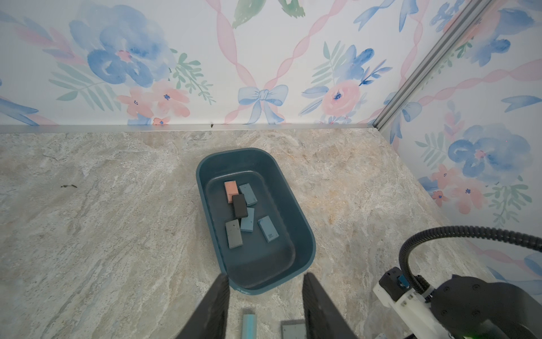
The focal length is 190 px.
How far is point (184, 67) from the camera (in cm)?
40.9
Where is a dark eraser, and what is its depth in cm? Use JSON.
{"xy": [240, 205], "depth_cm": 37.2}
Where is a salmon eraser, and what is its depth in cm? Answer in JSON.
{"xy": [230, 185], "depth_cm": 40.3}
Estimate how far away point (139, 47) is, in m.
0.360
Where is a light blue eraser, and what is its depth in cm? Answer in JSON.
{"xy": [247, 221], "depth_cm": 36.7}
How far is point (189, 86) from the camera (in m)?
0.443
